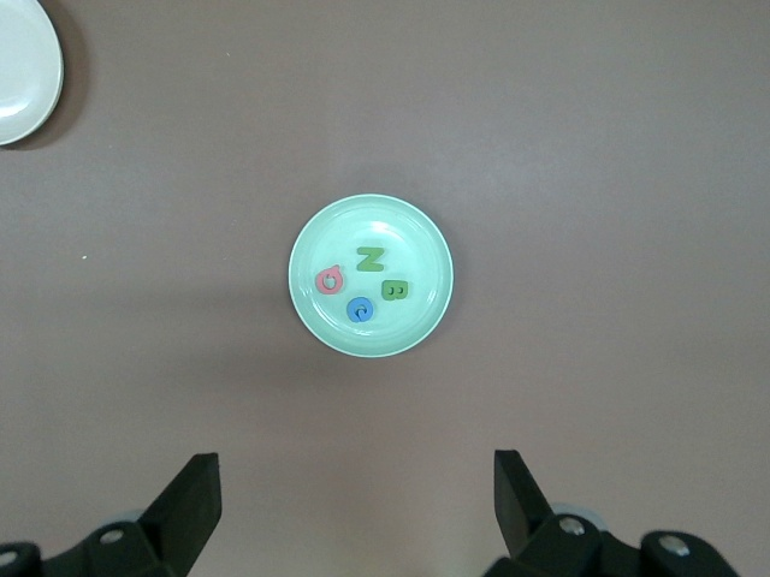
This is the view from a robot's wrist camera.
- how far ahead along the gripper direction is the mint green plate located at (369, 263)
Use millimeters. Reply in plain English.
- The gripper's remaining advance to be level with the mint green plate located at (369, 263) is 424mm.
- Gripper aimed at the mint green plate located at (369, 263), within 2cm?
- No
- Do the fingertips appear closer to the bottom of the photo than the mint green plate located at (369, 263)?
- Yes.
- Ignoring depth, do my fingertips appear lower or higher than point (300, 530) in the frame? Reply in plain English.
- The fingertips are higher in the frame.
